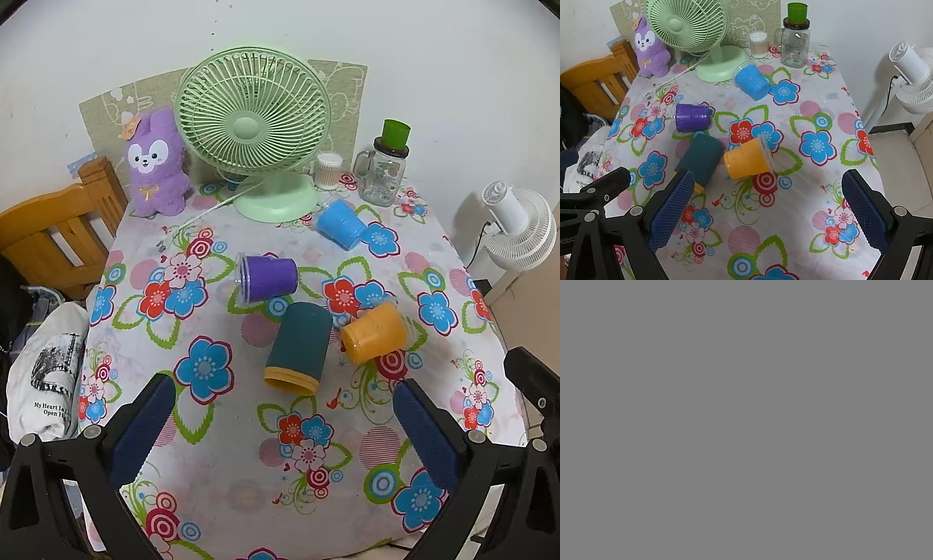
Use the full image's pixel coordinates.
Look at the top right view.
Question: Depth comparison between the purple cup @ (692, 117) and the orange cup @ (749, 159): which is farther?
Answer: the purple cup

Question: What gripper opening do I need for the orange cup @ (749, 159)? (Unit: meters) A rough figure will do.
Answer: approx. 0.06 meters

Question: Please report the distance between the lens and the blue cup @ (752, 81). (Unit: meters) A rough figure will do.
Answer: approx. 0.44 meters

